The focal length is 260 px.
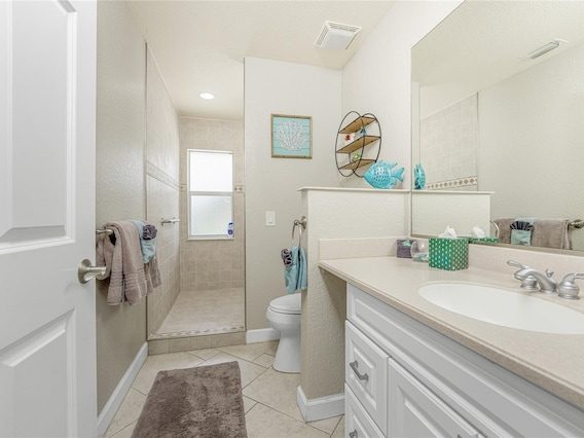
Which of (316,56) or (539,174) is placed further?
(316,56)

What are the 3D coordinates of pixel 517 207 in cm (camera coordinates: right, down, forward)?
(87, -5, 99)

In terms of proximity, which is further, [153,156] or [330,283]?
[153,156]

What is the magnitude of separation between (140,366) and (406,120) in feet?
8.07

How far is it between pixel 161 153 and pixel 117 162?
1.13 metres

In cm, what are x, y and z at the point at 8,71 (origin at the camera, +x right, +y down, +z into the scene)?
(-55, -29, 52)

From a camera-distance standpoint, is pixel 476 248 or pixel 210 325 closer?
pixel 476 248

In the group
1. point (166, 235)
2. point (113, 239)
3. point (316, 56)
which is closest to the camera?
point (113, 239)

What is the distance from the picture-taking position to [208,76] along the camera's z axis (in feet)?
8.34

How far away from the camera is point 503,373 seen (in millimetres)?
462

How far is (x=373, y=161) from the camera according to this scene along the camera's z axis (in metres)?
1.94

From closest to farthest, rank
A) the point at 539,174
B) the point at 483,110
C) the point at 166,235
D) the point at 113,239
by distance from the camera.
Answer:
the point at 539,174, the point at 483,110, the point at 113,239, the point at 166,235

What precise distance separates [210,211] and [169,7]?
245 cm

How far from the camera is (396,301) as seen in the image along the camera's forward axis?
703 millimetres

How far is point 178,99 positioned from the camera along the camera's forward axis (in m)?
3.05

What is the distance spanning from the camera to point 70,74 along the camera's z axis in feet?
2.27

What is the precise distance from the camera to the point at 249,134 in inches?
86.8

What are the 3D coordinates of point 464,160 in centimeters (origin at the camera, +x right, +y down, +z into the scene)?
(81, -27, 121)

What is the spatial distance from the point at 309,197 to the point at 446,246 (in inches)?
25.5

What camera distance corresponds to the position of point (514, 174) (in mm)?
993

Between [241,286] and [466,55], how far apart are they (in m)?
3.47

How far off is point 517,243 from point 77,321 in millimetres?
1488

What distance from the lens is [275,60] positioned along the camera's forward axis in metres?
2.25
